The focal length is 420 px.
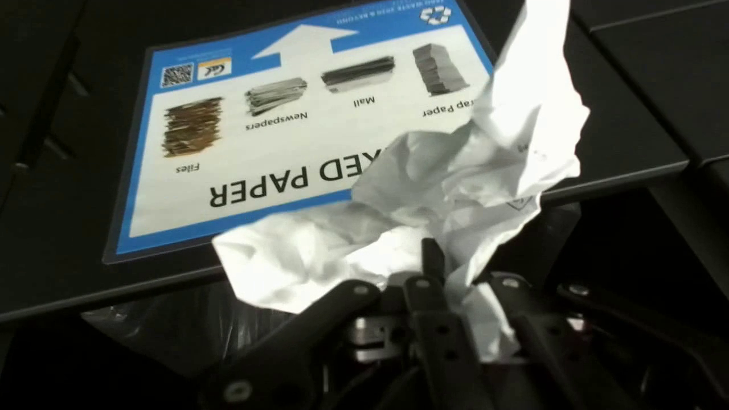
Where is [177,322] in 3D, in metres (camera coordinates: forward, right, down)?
(0.421, -0.190, 0.116)

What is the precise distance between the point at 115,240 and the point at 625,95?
35.9 centimetres

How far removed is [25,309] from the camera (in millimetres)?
255

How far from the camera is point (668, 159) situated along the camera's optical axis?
257 millimetres

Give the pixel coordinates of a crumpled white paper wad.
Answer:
(501,154)

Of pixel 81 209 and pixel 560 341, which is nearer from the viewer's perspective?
pixel 560 341

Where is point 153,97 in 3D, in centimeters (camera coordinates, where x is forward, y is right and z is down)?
(35.6, -18.1, -9.3)

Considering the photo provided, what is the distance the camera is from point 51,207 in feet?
0.979

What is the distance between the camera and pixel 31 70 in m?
0.406

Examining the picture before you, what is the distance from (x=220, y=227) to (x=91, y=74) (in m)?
0.242

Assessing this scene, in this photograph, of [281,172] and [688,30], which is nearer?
[281,172]

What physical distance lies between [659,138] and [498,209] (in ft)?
0.626

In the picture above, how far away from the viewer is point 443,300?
12.0 centimetres

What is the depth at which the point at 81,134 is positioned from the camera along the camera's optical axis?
0.341 metres

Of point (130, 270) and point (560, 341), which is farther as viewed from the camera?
point (130, 270)

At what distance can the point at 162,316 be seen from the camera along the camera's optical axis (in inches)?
15.56

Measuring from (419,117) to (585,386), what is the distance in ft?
0.804

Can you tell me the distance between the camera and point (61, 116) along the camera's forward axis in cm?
35.8
